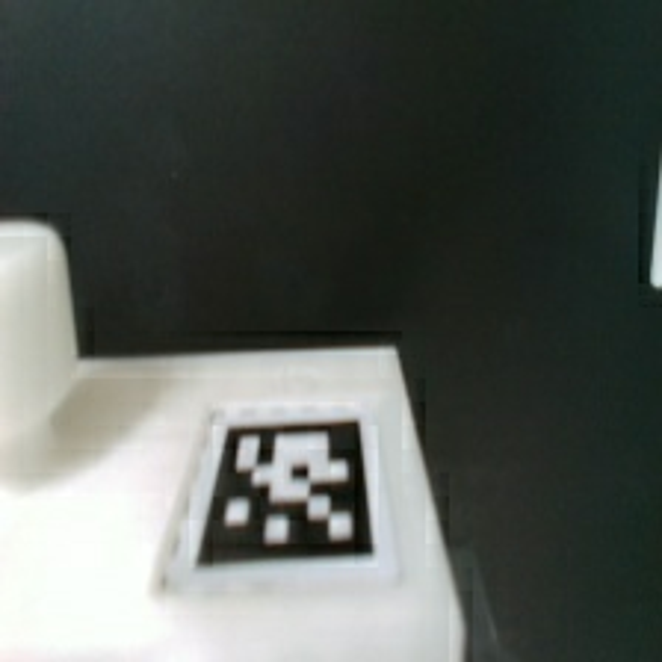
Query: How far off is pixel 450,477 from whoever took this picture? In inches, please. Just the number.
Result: 4.7
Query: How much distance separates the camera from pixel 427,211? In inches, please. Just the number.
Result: 4.3
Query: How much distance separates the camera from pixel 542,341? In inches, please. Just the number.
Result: 4.6
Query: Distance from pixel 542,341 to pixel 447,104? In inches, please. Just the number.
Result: 1.6
